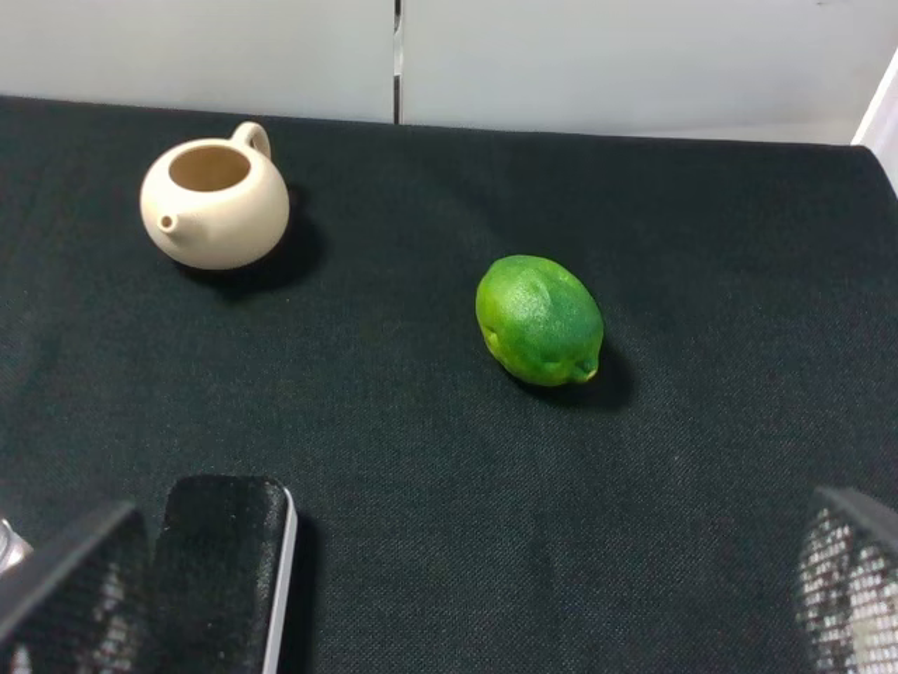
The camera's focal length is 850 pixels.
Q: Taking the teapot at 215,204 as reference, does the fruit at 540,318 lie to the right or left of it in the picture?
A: right
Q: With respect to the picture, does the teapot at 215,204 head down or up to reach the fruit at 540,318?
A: down
